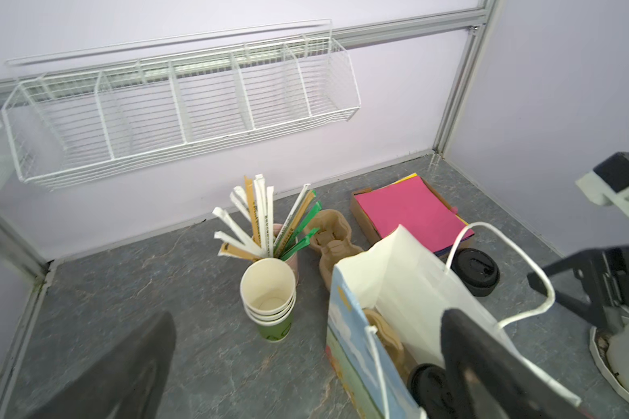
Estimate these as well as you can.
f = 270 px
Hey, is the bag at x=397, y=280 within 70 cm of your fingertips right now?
yes
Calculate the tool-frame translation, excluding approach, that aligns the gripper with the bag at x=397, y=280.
14.7 cm right; 22.8 cm down
